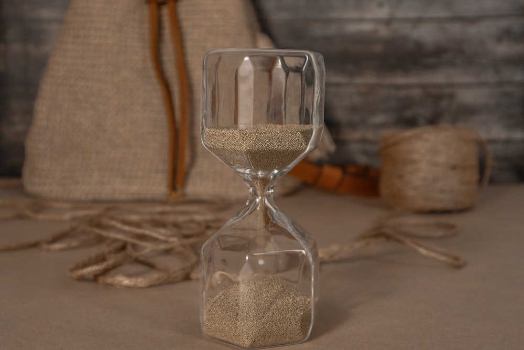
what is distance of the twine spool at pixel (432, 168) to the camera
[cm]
71.8 centimetres, roughly.

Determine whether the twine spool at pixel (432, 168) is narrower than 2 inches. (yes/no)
No.

